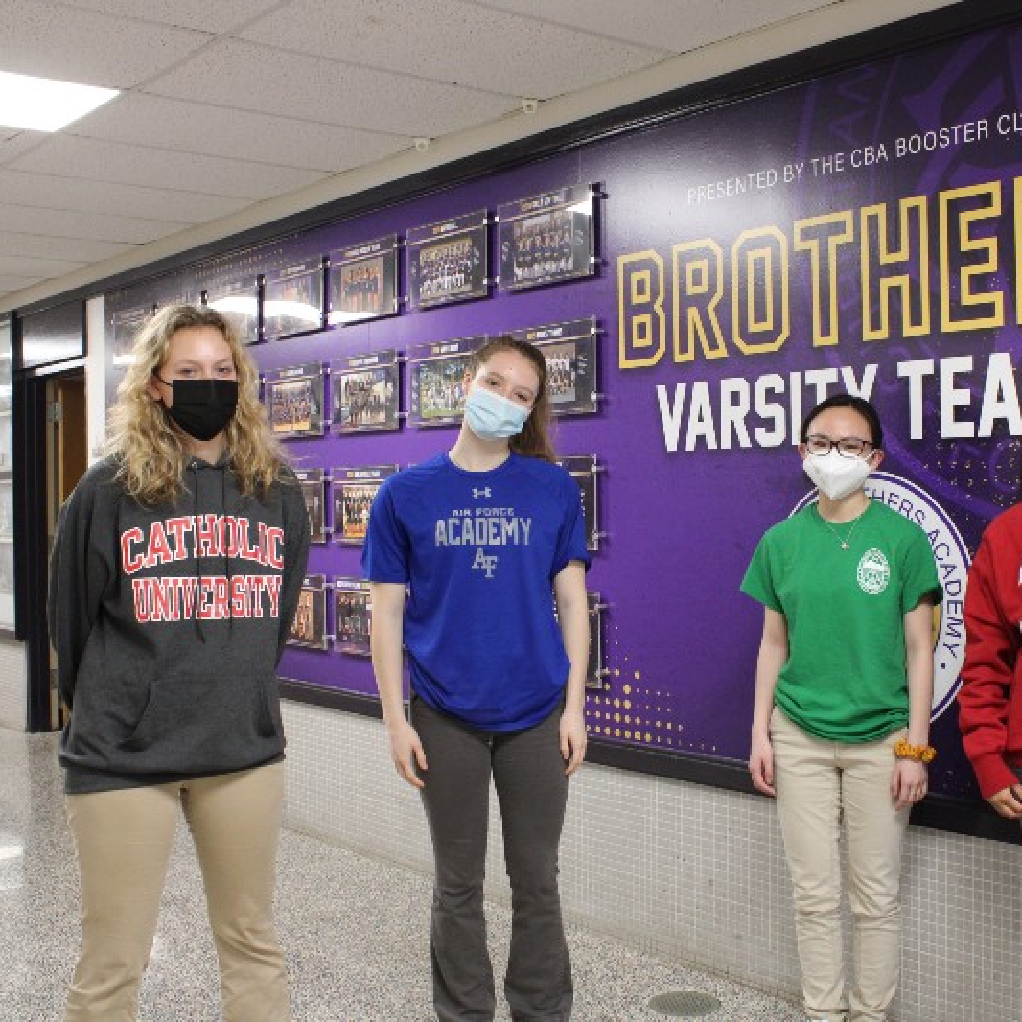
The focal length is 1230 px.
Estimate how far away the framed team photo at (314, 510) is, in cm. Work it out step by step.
Endpoints: (307, 468), (324, 543)
Real size ≈ 31.5 cm
Apparent size = √((324 − 307)² + (543 − 468)²) = 77 px
Distance = focal length × real size / apparent size = 1230 × 31.5 / 77 = 503.2 cm
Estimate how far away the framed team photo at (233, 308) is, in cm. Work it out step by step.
Endpoints: (248, 275), (249, 345)
Real size ≈ 30.8 cm
Apparent size = √((249 − 248)² + (345 − 275)²) = 70 px
Distance = focal length × real size / apparent size = 1230 × 30.8 / 70 = 541.2 cm
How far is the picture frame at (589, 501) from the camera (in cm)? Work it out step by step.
Endpoints: (570, 455), (600, 550)
Real size ≈ 30.6 cm
Apparent size = √((600 − 570)² + (550 − 455)²) = 100 px
Distance = focal length × real size / apparent size = 1230 × 30.6 / 100 = 376.4 cm
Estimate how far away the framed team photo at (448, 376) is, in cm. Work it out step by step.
Endpoints: (447, 339), (447, 427)
Real size ≈ 31.0 cm
Apparent size = 427 − 339 = 88 px
Distance = focal length × real size / apparent size = 1230 × 31.0 / 88 = 433.3 cm
